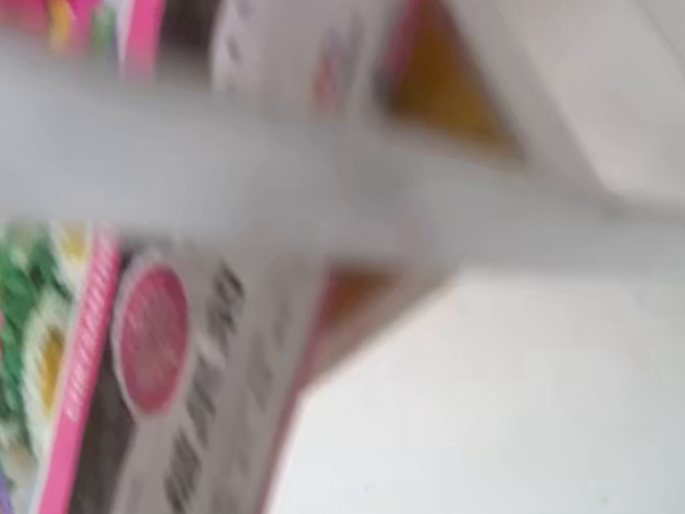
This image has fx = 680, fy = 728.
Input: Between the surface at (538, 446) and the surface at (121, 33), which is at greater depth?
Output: The surface at (538, 446)
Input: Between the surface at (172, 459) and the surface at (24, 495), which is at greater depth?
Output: The surface at (24, 495)
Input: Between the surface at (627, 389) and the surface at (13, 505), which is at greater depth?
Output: The surface at (627, 389)
